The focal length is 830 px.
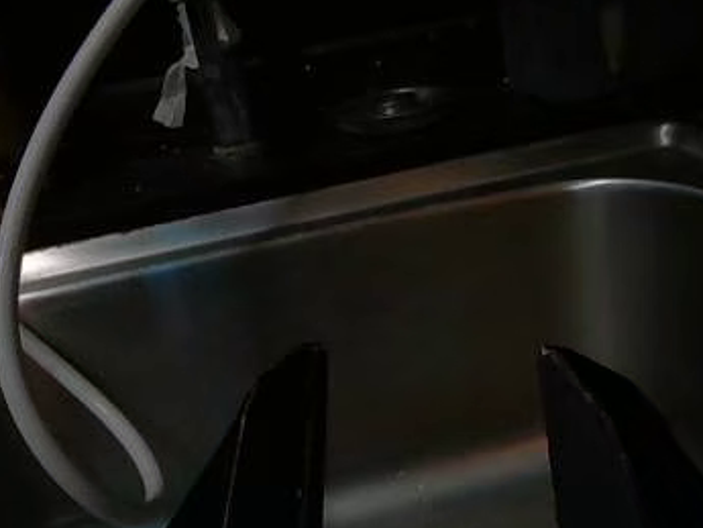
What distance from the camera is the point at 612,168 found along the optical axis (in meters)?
0.482

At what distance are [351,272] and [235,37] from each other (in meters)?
0.153

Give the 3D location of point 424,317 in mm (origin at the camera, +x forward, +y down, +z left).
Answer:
(491, 31, -43)

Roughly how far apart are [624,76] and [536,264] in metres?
0.131

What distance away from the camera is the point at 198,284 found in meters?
0.474

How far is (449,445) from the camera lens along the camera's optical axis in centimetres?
51.9

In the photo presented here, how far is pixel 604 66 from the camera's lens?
497 millimetres

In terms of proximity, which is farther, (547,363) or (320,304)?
(320,304)

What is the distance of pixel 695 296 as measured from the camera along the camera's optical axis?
446 millimetres

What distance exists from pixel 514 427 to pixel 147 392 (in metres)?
0.228

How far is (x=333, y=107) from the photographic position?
54.9cm

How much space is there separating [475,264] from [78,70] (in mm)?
245

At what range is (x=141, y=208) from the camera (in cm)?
48.8

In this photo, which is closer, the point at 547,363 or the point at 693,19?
the point at 547,363

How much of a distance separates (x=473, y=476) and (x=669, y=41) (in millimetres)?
296

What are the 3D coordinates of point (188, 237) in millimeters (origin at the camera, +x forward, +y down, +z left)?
(479, -16, 96)

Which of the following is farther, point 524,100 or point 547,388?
point 524,100

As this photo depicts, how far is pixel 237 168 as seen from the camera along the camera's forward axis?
0.503 m

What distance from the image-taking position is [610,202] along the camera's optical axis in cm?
47.4

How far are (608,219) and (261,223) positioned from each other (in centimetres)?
20.3

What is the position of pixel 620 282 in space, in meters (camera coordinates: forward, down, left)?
(0.484, 0.010, -0.160)
